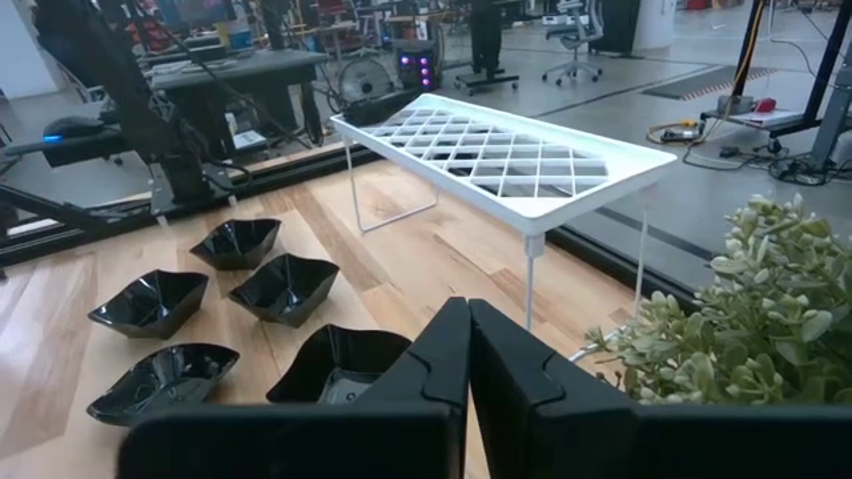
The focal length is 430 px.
Input: What side-to-side motion aligns the claw with the plant near (746,306) in m? Number only. Positive means right.
Output: +0.091
Input: So if I just push forward from here, do I pass within 0.03 m of the white lattice rack near (518,152)?
Output: no
Input: Along the line the hand is pointing, how far ahead of the fingertips does the white lattice rack near (518,152) lie in m? Number only.
Output: 0.270
Input: What is the projected distance from the fingertips to the plant near (746,306) along the approach direction in m? Number only.
Output: 0.025
